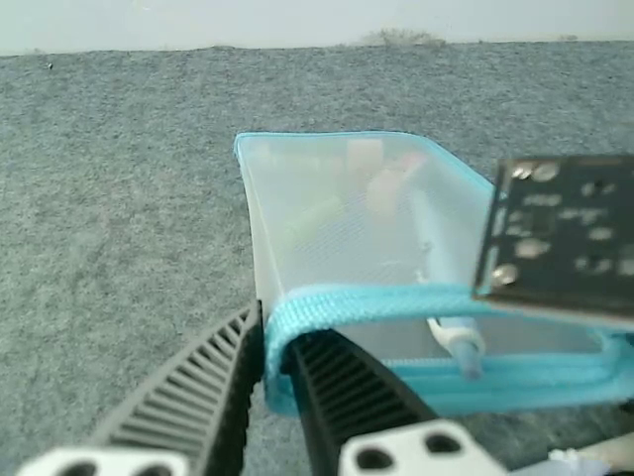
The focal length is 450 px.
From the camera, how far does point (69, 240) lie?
26.5 cm

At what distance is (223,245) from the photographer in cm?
25.8

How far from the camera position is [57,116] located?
35.2cm

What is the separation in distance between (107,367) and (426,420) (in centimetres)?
17.6

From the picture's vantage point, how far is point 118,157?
31.5 centimetres

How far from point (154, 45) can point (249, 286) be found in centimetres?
29.3

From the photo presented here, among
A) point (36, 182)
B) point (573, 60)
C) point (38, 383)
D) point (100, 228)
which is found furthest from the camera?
point (573, 60)

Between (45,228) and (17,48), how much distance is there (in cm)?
25.5

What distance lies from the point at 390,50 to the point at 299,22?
84 mm

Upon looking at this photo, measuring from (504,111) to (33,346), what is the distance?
0.334 m

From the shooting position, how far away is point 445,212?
0.212m

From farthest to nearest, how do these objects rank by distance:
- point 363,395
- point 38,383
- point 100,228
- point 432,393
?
1. point 100,228
2. point 38,383
3. point 432,393
4. point 363,395

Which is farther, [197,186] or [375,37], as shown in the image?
[375,37]

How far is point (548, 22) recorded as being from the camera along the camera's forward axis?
1.270 ft

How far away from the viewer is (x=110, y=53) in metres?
0.417

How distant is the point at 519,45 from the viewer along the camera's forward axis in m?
0.395

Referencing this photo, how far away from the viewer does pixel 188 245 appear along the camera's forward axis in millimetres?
259

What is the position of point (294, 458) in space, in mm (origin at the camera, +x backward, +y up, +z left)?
(-182, -89, 8)

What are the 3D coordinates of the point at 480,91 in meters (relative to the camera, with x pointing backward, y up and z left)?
(-0.350, 0.115, -0.129)

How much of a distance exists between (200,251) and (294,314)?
0.510 feet

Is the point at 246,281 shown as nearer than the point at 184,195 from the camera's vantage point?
Yes

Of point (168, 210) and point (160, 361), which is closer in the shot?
point (160, 361)

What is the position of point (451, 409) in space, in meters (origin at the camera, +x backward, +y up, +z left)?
(-0.136, -0.051, -0.041)
